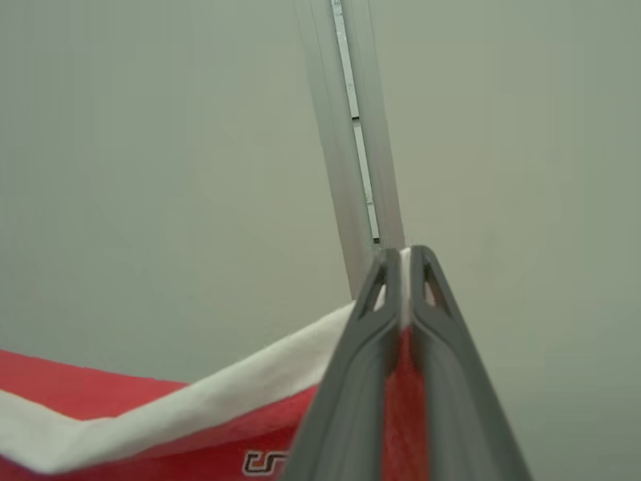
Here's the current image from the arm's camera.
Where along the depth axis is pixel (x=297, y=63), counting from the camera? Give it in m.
roughly 0.439 m
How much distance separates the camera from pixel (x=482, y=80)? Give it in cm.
roughly 38.6 cm
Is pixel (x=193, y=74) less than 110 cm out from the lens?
yes
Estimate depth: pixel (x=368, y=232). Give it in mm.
roughly 473 mm
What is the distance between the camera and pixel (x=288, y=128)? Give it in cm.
roughly 46.3 cm
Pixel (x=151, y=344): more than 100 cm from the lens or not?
no
